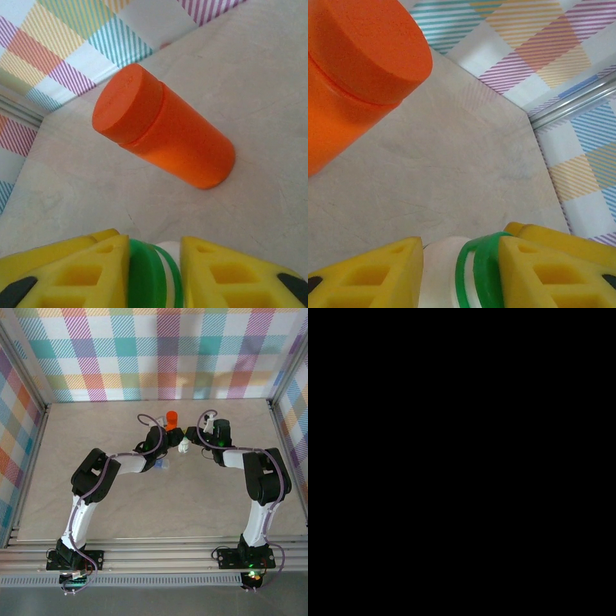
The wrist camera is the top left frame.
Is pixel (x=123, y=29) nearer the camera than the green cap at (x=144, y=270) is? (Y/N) N
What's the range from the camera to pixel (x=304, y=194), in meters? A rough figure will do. 0.16 meters
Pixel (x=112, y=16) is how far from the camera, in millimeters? 360 millimeters
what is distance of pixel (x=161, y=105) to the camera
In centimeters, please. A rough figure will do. 15 centimeters
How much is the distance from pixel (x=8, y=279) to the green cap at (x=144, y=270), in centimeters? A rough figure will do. 4 centimeters
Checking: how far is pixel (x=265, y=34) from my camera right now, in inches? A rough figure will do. 10 inches
